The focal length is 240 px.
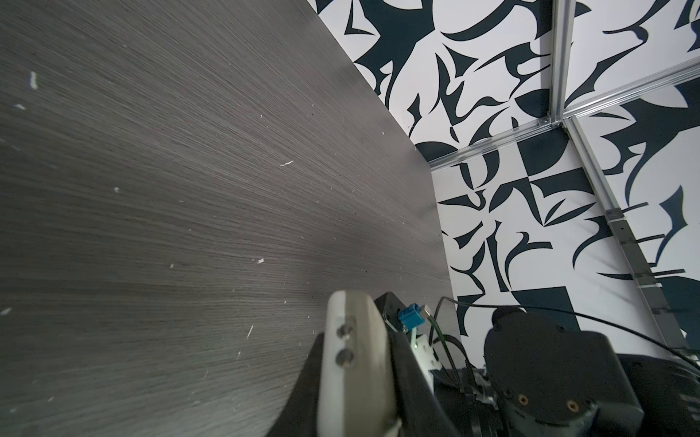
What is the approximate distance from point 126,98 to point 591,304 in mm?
955

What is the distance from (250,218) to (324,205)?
0.117m

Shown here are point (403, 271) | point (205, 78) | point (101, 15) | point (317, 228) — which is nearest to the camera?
point (101, 15)

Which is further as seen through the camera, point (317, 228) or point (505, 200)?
point (505, 200)

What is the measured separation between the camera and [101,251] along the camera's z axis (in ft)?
0.487

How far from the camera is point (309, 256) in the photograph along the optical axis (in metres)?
0.292

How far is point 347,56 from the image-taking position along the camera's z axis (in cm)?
53.6

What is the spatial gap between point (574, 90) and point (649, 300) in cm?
54.6

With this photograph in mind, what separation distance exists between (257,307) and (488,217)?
0.817 metres

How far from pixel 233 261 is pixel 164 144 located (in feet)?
0.335

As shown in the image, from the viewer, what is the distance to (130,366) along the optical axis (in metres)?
0.147

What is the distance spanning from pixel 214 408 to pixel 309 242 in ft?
0.530

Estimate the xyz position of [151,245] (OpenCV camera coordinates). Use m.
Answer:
(-0.144, 0.024, 0.169)

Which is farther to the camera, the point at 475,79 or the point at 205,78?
the point at 475,79

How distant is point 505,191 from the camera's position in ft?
2.724

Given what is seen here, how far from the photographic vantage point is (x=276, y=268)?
9.86 inches

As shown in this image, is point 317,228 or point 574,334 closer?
point 574,334

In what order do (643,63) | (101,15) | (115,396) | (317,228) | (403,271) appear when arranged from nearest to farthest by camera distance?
(115,396), (101,15), (317,228), (403,271), (643,63)

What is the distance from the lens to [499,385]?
0.143m

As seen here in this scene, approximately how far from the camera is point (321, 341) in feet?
0.252

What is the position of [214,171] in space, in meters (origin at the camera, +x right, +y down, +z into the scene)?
(-0.130, -0.031, 0.219)

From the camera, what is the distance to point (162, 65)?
0.203m

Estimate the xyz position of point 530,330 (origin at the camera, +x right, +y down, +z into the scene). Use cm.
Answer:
(11.0, 7.3, 15.6)
